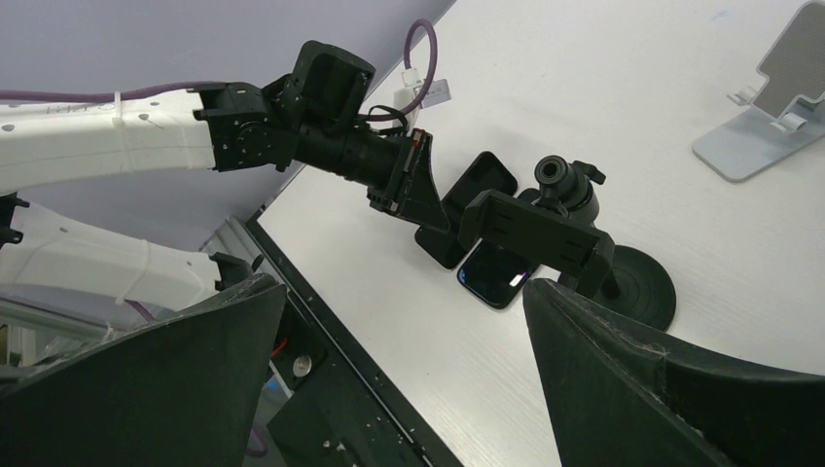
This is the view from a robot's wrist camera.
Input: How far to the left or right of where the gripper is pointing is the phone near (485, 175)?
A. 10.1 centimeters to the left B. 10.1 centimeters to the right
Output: B.
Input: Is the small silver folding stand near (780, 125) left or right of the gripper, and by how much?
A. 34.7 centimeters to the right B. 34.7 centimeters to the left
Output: A.
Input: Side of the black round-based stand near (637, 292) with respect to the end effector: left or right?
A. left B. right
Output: B.
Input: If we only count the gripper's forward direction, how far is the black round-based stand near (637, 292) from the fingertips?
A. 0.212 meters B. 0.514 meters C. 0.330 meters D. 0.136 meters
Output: D.
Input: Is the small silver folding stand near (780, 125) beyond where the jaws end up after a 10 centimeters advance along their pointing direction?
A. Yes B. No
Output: A.
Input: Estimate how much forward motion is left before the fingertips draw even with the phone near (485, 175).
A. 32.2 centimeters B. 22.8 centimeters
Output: A.
